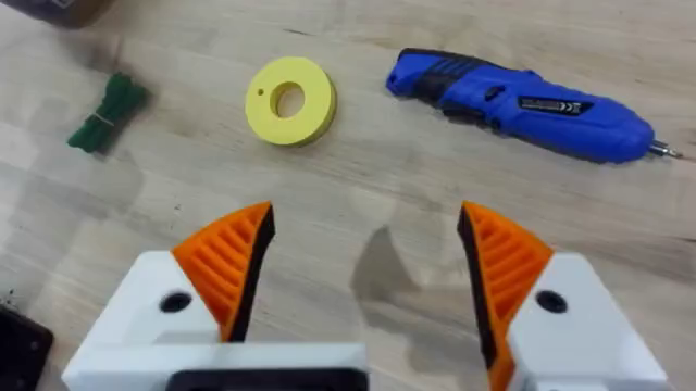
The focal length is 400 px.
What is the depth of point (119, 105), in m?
0.433
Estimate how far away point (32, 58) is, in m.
0.497
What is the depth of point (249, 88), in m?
0.396
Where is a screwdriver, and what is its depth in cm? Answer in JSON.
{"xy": [576, 123], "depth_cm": 29.6}
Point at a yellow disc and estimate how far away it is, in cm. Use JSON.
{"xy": [290, 72], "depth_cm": 38.7}
